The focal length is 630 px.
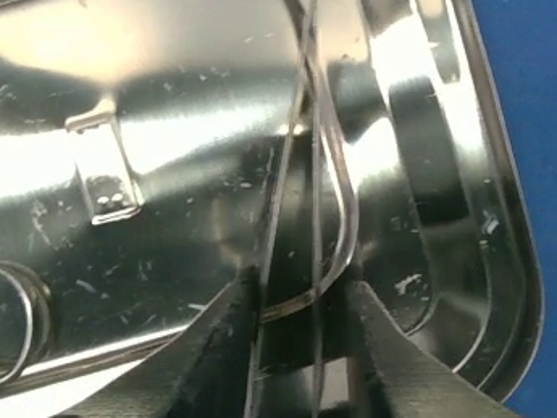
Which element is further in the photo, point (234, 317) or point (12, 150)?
point (12, 150)

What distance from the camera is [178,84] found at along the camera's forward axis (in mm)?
148

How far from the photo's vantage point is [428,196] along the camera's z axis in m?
0.144

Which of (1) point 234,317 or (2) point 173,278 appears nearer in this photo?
(1) point 234,317

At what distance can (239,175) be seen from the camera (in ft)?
0.486

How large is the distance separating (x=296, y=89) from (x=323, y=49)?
1.1cm

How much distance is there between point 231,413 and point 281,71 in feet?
0.248

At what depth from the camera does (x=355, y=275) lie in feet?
0.482

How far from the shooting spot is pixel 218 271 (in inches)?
5.90

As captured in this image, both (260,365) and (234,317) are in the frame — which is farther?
(260,365)

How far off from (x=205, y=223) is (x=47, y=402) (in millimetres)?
57

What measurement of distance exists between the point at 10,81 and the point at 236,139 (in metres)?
0.055

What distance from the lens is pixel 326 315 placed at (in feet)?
0.486

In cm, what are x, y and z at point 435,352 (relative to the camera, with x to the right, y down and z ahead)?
(3.7, 3.3, 14.5)

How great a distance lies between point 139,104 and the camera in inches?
5.87

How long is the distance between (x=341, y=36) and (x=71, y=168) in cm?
7.0

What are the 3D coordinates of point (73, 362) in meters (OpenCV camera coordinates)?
(-0.048, 0.036, 0.154)

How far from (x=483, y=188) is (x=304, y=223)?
0.139ft

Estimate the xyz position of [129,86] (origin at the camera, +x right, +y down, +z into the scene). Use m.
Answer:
(-0.034, -0.029, 0.149)

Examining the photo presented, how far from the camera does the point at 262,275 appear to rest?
0.149m

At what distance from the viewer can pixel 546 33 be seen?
0.142 meters
